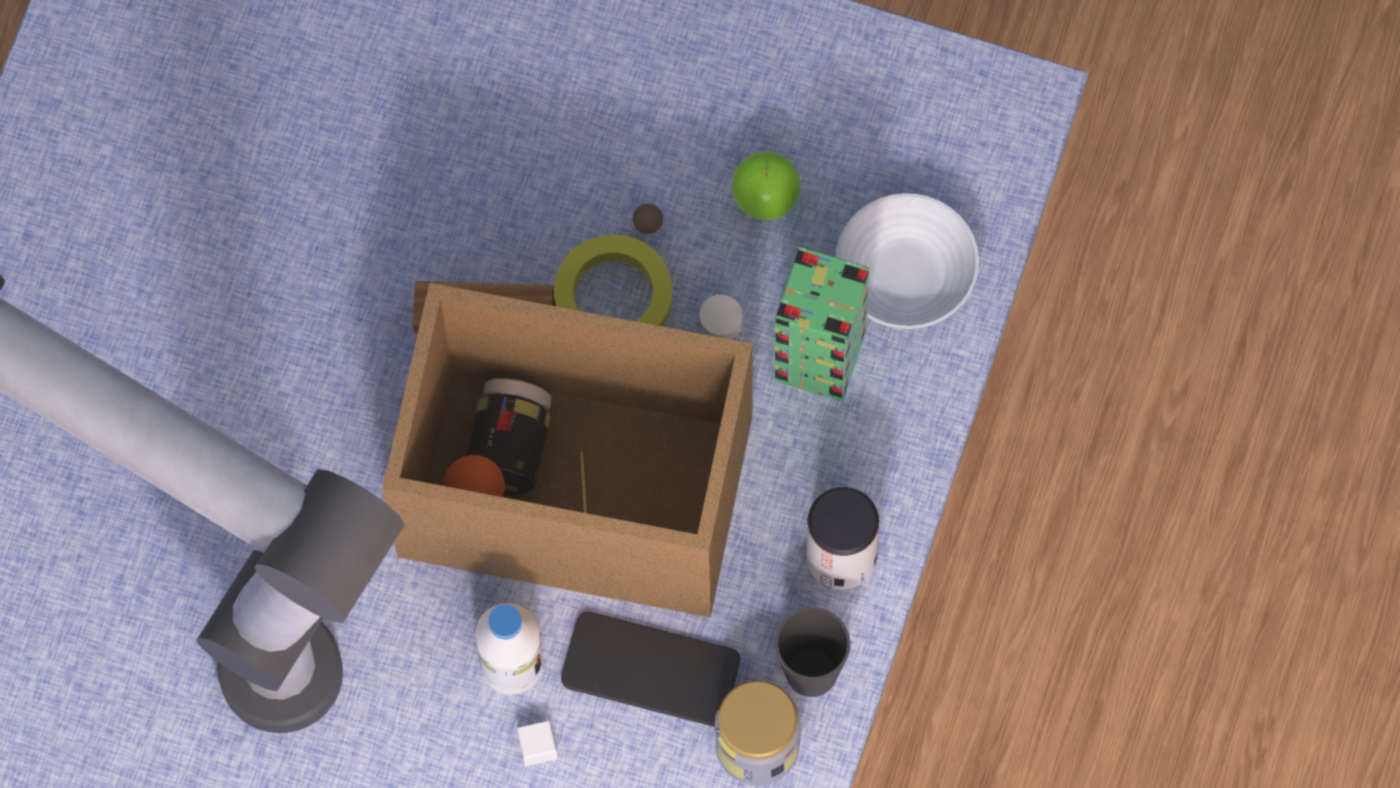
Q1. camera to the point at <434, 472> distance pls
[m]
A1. 5.25

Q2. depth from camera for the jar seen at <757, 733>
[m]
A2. 5.06

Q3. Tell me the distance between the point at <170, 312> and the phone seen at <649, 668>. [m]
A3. 0.58

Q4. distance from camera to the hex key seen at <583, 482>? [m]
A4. 5.24

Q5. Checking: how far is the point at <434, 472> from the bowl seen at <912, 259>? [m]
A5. 0.50

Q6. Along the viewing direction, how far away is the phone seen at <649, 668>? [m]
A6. 5.18

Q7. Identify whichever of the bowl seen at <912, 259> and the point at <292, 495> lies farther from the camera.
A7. bowl seen at <912, 259>

